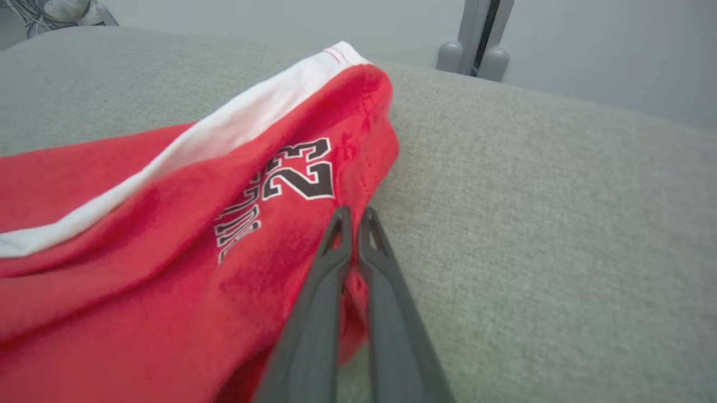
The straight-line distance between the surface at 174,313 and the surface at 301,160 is 3.0 inches.
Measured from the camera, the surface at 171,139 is 5.3 inches away.
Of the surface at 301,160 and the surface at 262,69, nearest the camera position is the surface at 301,160.
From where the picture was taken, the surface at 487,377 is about 3.7 inches away.
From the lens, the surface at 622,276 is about 4.4 inches away.
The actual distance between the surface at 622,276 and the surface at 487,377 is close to 3.0 inches.
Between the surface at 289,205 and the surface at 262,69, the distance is 6.9 inches.
